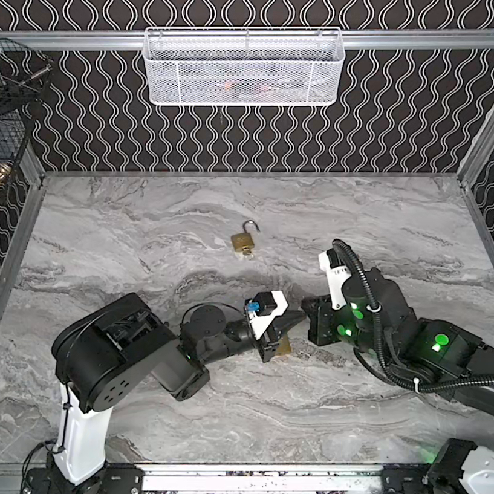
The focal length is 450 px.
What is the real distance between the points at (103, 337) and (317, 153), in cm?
85.1
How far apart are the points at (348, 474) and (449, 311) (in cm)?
41.4
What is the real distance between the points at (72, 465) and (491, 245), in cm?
106.9
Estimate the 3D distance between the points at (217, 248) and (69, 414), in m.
0.579
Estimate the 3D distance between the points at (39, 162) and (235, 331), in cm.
78.6
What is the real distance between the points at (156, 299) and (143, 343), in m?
0.466
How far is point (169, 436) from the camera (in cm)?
81.9
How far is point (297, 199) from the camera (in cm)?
117.8
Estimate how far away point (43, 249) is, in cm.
107.5
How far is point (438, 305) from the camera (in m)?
0.989
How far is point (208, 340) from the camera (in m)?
0.708
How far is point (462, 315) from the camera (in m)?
0.972
